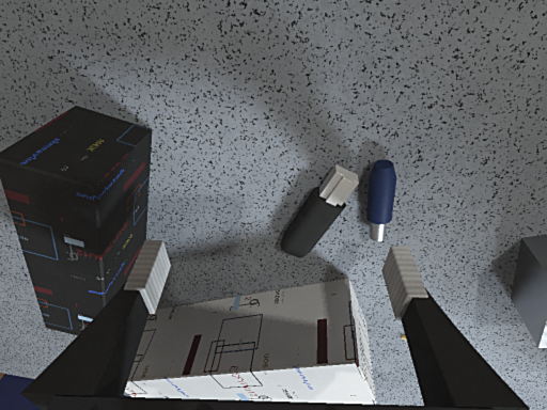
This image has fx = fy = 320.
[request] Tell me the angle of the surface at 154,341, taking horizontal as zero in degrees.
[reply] 90
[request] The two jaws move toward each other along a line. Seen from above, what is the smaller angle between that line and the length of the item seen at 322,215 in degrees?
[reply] 66
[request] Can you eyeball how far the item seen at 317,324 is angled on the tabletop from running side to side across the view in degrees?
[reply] 22
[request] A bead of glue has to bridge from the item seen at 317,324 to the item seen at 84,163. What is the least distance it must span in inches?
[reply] 1.3
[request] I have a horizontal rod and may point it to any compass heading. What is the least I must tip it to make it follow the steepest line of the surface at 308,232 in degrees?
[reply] 1
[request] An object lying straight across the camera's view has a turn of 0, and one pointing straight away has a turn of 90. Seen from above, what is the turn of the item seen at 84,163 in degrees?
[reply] 74
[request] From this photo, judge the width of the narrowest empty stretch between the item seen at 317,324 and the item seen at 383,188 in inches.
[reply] 1.5
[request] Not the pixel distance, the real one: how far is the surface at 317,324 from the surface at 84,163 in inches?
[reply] 5.4
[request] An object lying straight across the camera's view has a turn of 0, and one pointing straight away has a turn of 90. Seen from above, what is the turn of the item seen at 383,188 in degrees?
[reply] 83
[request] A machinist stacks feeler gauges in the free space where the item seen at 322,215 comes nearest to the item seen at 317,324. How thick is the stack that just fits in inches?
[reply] 1.3
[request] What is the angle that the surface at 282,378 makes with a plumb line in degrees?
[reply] 90
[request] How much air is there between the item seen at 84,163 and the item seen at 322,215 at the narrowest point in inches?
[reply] 2.9
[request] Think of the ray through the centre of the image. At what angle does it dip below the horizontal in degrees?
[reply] 52
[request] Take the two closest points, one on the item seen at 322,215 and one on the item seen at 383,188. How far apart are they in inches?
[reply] 0.2
